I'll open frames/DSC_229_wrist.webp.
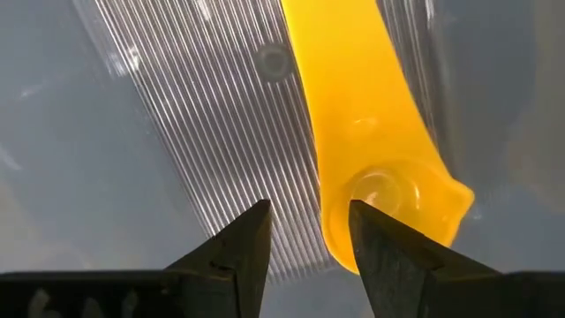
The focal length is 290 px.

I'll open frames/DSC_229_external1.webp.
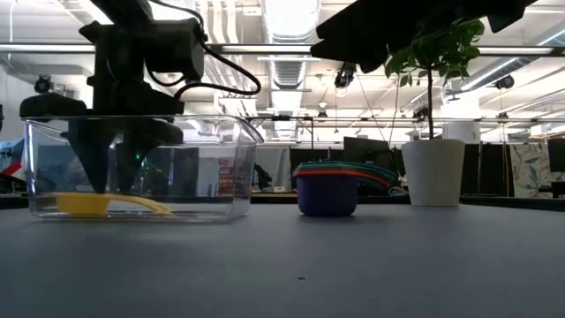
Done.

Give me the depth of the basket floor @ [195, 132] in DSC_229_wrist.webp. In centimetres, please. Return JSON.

{"value_cm": 14.0}

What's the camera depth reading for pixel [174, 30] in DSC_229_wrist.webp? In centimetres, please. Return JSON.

{"value_cm": 12.6}

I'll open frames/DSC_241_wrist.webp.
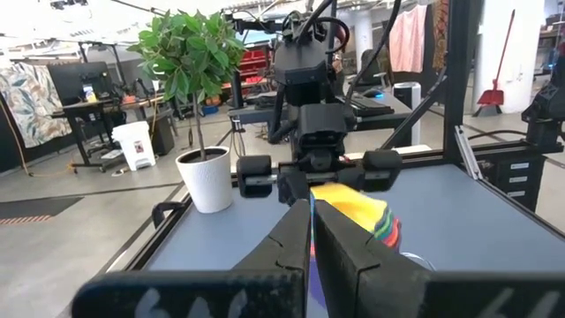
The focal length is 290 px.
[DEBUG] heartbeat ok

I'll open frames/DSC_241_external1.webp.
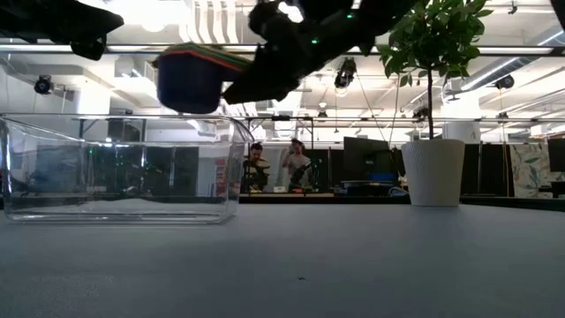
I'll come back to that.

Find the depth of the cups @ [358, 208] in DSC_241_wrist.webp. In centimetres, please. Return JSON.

{"value_cm": 26.1}

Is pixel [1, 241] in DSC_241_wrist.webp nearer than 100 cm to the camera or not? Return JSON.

{"value": false}

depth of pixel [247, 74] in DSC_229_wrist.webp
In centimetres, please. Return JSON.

{"value_cm": 13.2}

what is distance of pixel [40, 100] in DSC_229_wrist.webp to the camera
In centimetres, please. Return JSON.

{"value_cm": 13.6}

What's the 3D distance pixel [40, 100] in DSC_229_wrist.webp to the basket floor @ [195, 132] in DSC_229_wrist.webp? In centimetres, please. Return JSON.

{"value_cm": 7.5}

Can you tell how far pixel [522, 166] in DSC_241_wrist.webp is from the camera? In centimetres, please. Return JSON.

{"value_cm": 75.9}

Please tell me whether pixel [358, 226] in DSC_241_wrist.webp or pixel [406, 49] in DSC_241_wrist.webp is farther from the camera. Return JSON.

{"value": "pixel [406, 49] in DSC_241_wrist.webp"}

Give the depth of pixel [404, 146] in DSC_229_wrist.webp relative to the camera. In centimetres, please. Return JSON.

{"value_cm": 11.9}

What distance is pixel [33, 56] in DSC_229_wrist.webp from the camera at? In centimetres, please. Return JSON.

{"value_cm": 13.0}

